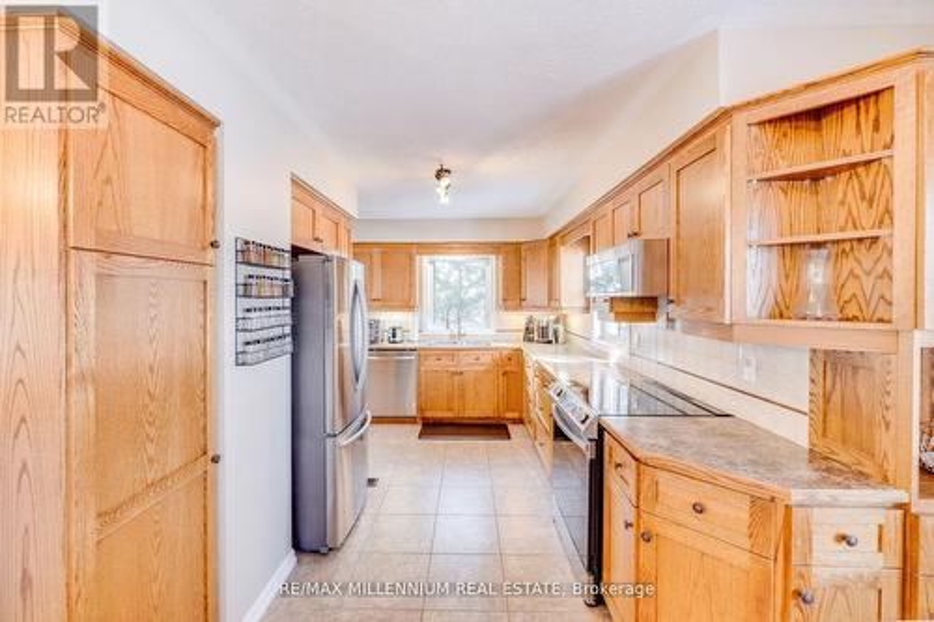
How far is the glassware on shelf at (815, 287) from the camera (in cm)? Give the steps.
Edges: (816, 245), (816, 320)
Real size: about 27.0 cm
Size in pixels = 320 - 245 = 75 px
Focal length: about 470 px
Distance = focal length * real size / size in pixels = 470 * 27.0 / 75 = 169.2 cm
